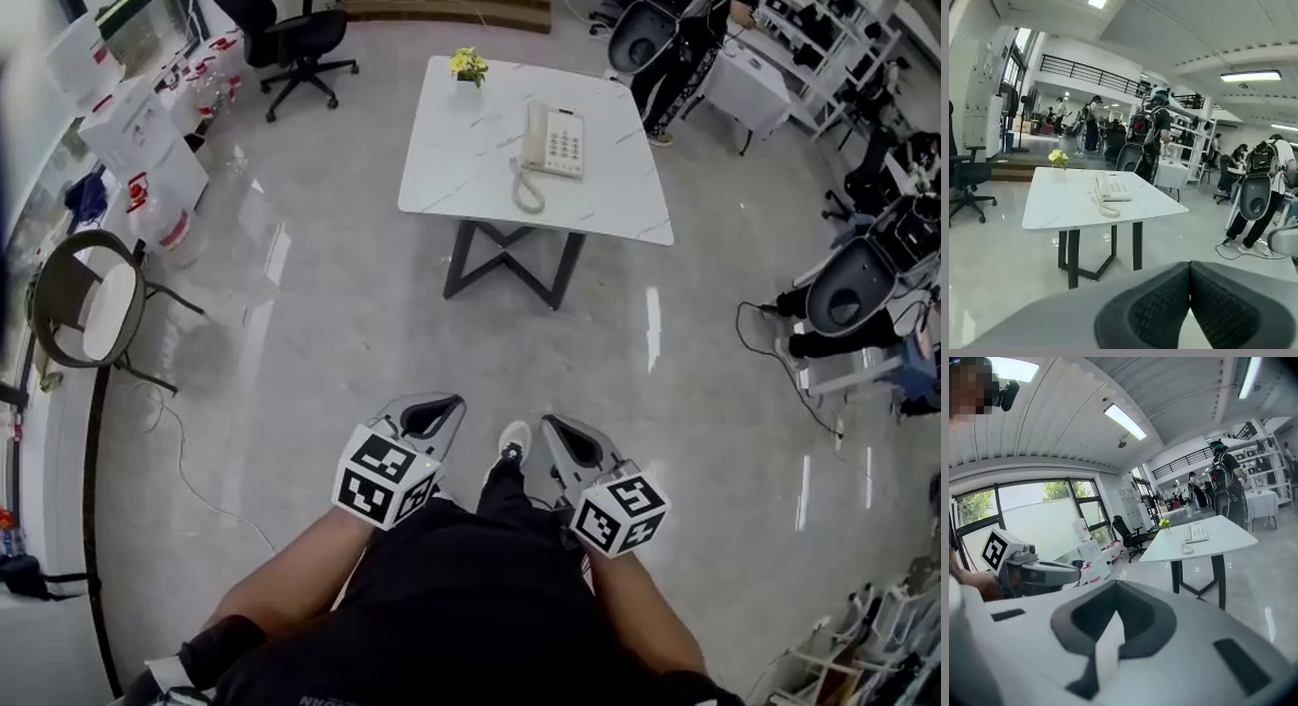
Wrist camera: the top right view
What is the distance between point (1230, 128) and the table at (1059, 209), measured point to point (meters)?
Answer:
around 6.35 m
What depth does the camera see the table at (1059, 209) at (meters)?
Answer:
around 0.66 m
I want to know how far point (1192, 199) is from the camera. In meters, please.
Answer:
around 3.21 m
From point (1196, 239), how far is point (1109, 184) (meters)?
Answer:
around 1.50 m
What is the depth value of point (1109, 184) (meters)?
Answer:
around 0.87 m
